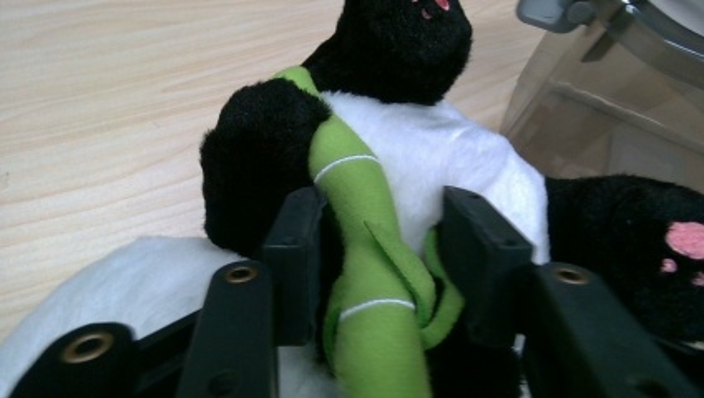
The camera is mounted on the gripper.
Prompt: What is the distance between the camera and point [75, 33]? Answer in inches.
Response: 9.8 in.

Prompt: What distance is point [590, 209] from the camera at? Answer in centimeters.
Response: 11.3 cm.

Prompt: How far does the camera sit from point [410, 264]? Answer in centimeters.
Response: 7.7 cm.

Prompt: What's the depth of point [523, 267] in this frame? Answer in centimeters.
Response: 7.3 cm.

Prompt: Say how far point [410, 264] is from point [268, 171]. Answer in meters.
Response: 0.048 m.

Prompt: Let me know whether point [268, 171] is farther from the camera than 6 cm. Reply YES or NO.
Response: YES.

